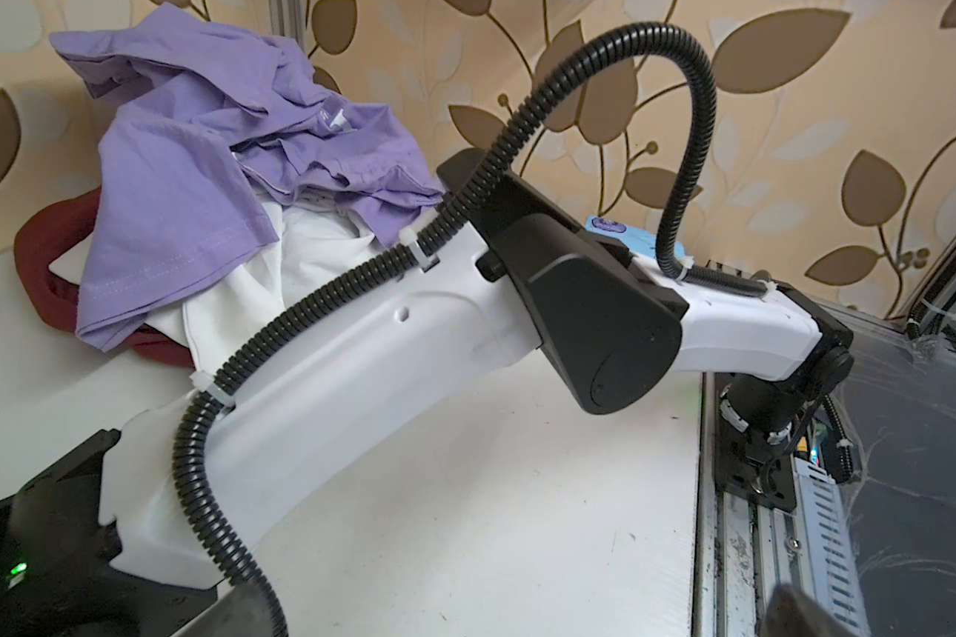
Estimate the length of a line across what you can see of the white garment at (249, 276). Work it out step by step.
Real span ≈ 17.4 cm
Edges: (168, 336), (339, 212)
Span in pixels = √((339 − 168)² + (336 − 212)²) = 211 px
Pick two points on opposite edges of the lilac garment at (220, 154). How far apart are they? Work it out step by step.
Real span ≈ 23.9 cm
Edges: (165, 4), (256, 251)
Span in pixels = √((256 − 165)² + (251 − 4)²) = 263 px
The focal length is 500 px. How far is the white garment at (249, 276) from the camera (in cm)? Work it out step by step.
Distance from the camera = focal length × real span ÷ span in pixels = 500 × 17.4 ÷ 211 = 41.2 cm
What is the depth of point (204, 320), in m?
0.388
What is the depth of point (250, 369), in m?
0.196
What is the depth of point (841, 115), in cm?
61.7
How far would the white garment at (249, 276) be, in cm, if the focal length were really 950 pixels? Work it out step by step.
Distance from the camera = focal length × real span ÷ span in pixels = 950 × 17.4 ÷ 211 = 78.3 cm
